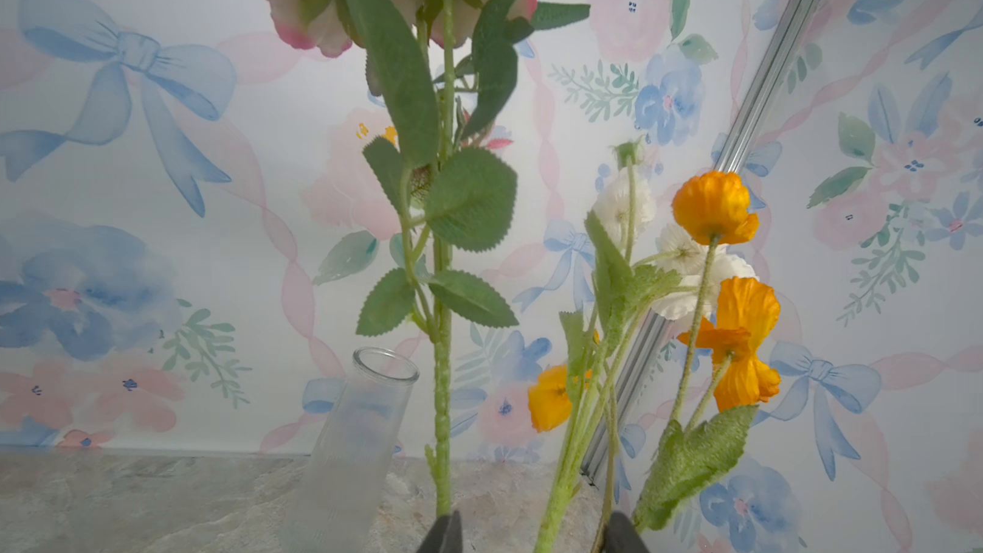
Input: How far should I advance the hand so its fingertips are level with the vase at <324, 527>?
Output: 22.4 cm
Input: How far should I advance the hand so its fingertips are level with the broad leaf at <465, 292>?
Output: 6.3 cm
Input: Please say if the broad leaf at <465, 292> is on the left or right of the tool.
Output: left
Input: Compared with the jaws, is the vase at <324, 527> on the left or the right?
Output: left
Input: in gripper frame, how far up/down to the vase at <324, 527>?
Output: 30.3 cm down
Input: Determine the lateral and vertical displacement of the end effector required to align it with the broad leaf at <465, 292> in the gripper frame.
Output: 2.1 cm left, 2.8 cm up
